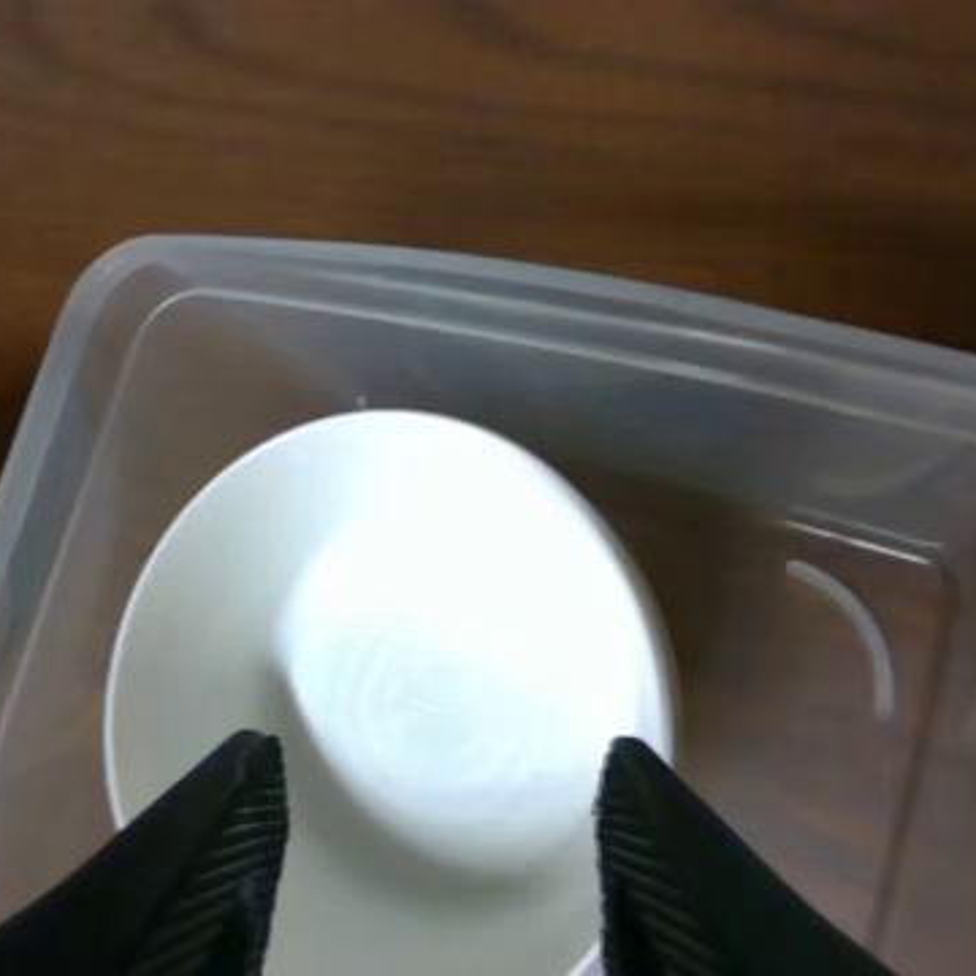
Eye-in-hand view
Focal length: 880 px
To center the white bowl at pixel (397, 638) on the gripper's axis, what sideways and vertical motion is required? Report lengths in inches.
It's 0.3 inches to the left and 1.9 inches down.
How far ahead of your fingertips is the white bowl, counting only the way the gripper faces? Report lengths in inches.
4.1 inches or so.
